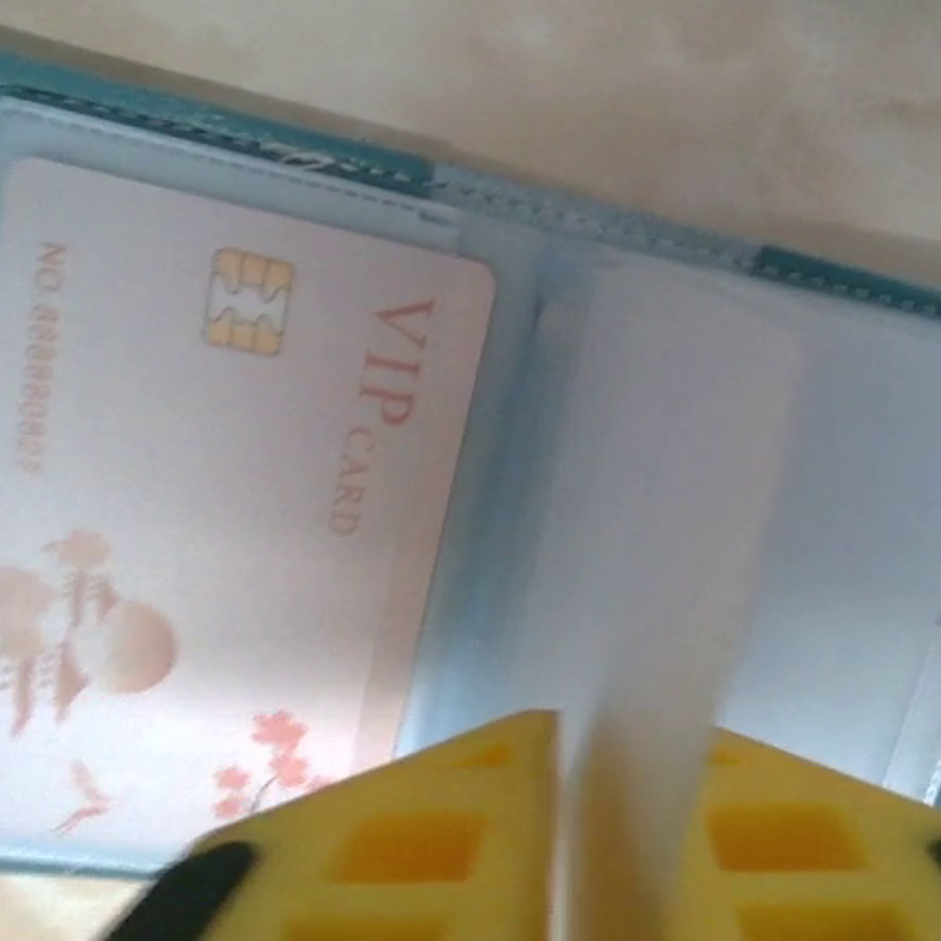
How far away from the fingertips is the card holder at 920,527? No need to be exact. 6 centimetres
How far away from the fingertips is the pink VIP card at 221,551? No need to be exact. 5 centimetres
